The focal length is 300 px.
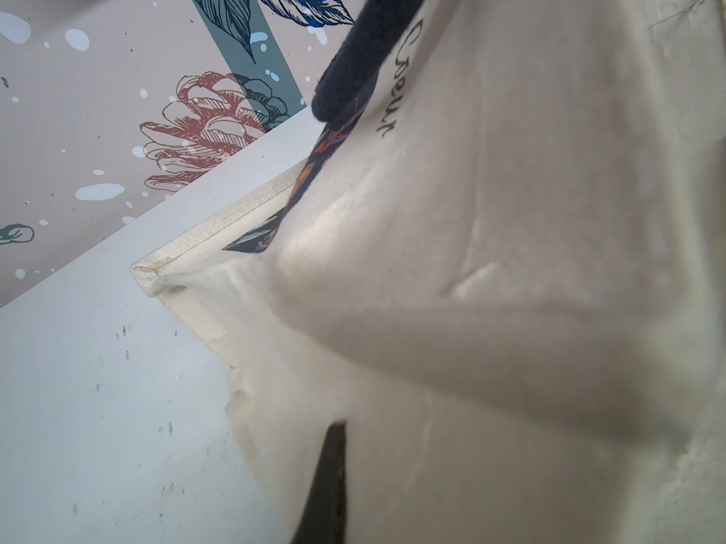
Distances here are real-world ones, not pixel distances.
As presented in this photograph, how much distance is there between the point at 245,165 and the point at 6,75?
299 millimetres

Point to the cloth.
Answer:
(498, 283)

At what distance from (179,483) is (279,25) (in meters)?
0.576

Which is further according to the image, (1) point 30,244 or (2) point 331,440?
(1) point 30,244

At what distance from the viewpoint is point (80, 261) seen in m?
0.463

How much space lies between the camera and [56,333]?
38.7 centimetres

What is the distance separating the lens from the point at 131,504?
24.5cm

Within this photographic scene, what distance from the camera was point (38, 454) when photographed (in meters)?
0.294

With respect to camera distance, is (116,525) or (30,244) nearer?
(116,525)

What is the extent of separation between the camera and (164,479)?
0.248m

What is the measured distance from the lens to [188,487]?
0.240 metres

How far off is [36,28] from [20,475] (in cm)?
47.9

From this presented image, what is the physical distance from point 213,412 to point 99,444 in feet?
0.419

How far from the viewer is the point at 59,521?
25.3cm

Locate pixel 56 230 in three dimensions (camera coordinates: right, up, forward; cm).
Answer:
(-50.6, 6.5, 46.7)

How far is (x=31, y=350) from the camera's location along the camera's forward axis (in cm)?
38.2

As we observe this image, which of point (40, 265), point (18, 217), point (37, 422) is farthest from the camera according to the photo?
point (40, 265)

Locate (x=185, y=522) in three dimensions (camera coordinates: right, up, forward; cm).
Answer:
(-13.6, -17.9, 22.7)
